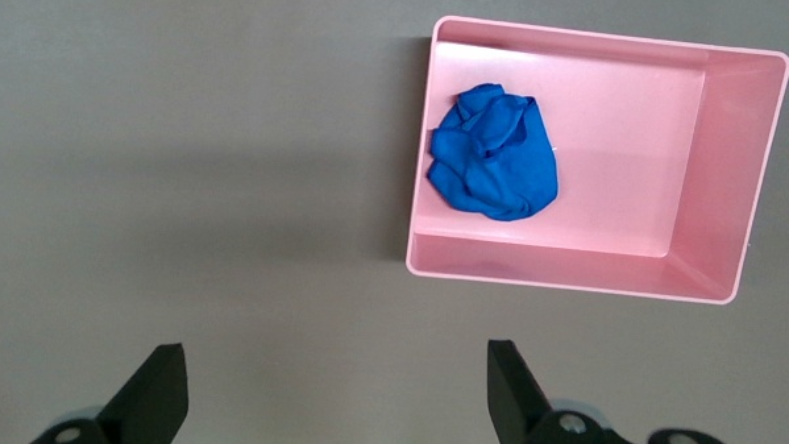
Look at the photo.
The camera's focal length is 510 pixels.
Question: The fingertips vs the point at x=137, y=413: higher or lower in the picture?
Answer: higher

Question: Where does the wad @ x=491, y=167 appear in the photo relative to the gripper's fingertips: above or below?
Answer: above

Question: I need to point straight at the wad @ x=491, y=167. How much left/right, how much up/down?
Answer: 144 mm to the right, 13 mm up

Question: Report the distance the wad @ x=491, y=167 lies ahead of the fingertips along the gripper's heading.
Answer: approximately 384 mm

